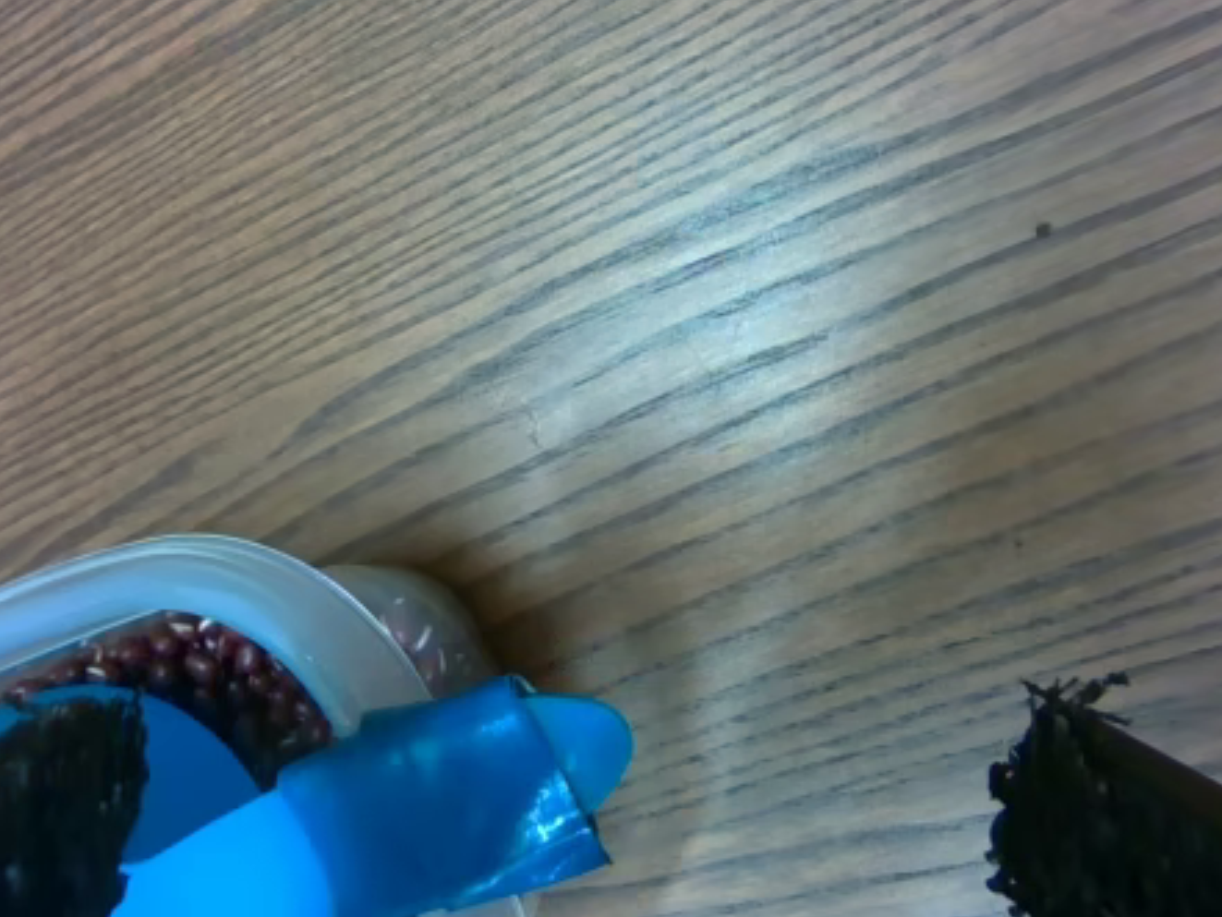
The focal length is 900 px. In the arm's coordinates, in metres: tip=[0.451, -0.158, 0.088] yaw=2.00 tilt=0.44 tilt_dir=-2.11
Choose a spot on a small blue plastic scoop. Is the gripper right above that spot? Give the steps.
Small blue plastic scoop: pixel (430, 818)
Going straight down, the gripper lands at: (619, 690)
Gap right in the image ~ -0.023 m
Gap up in the image ~ -0.017 m
Image right, in the arm's axes = (cos(yaw), sin(yaw)) = (cos(2.00), sin(2.00)) = (-0.416, 0.909)
Image up, in the arm's axes = (-sin(yaw), cos(yaw)) = (-0.909, -0.416)
Move = gap right * image right + gap up * image up = -0.023 * (-0.416, 0.909) + (-0.017) * (-0.909, -0.416) = (0.025, -0.014) m
Goal = tip + move = (0.451, -0.158) + (0.025, -0.014) = (0.476, -0.172) m
Length of the move = sqrt(0.025**2 + (-0.014)**2) = 0.029 m
Lined up (within 0.02 m)? 0.029 >= 0.02, so no
